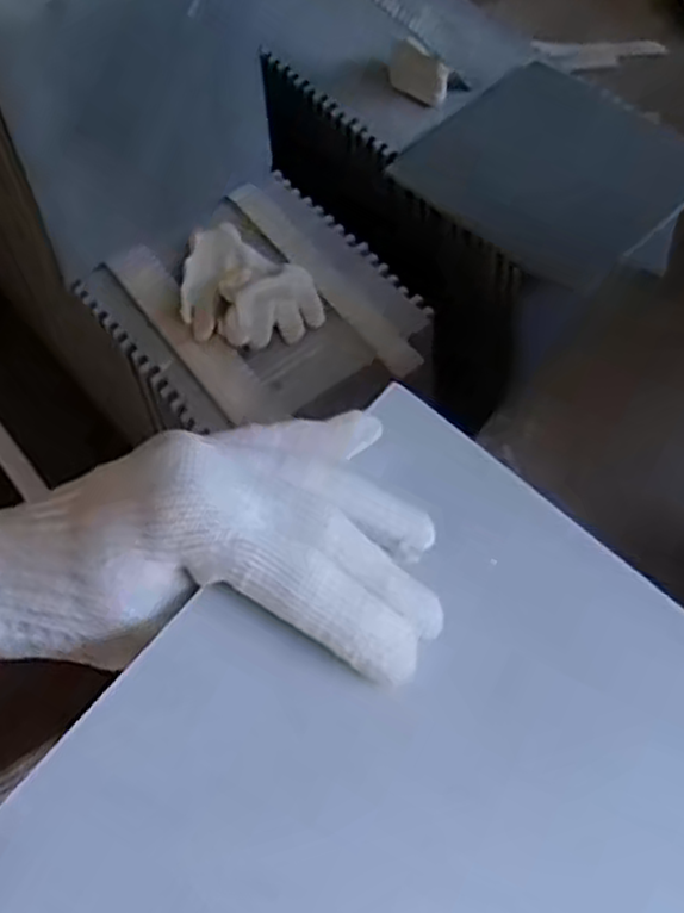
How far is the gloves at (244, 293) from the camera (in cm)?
102.1
